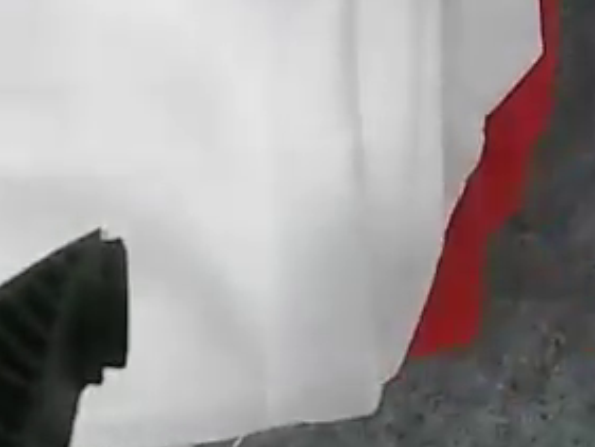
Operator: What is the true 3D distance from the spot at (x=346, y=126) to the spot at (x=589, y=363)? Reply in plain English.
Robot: The real-world distance between the spot at (x=346, y=126) and the spot at (x=589, y=363) is approximately 12.3 cm.
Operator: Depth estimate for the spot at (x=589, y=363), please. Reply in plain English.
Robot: From the lens, the spot at (x=589, y=363) is about 25.2 cm away.
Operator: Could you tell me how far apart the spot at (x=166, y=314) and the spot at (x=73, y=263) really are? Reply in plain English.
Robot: The direct distance between the spot at (x=166, y=314) and the spot at (x=73, y=263) works out to 4.7 cm.
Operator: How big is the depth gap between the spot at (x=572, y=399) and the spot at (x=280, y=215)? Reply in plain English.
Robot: Compared with the spot at (x=280, y=215), the spot at (x=572, y=399) is farther from the lens by 9.2 cm.
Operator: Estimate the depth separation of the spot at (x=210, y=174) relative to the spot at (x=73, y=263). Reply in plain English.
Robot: Behind the spot at (x=73, y=263), at a greater camera distance, sits the spot at (x=210, y=174), by 4.5 cm.
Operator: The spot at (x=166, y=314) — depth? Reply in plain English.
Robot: The depth at the spot at (x=166, y=314) is 16.4 cm.
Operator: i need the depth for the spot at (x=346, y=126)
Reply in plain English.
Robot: From the lens, the spot at (x=346, y=126) is about 15.9 cm away.
